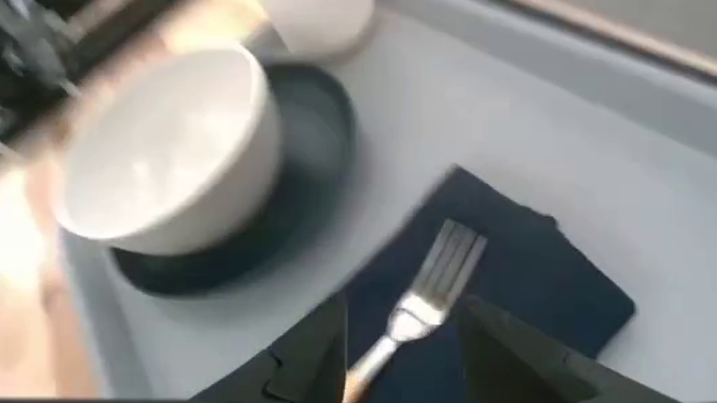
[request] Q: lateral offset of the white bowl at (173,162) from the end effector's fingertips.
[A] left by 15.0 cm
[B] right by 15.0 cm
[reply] [A] left by 15.0 cm
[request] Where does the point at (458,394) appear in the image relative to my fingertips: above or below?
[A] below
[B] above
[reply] [A] below
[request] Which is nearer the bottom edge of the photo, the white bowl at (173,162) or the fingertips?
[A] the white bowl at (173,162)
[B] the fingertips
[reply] [B] the fingertips
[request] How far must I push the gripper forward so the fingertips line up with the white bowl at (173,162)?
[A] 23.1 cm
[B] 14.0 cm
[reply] [A] 23.1 cm
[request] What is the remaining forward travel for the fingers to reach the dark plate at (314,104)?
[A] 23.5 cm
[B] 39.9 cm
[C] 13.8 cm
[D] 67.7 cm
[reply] [A] 23.5 cm
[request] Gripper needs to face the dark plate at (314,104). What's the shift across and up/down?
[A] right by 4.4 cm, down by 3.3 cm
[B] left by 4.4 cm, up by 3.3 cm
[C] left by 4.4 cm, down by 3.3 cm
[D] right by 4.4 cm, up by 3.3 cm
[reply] [B] left by 4.4 cm, up by 3.3 cm
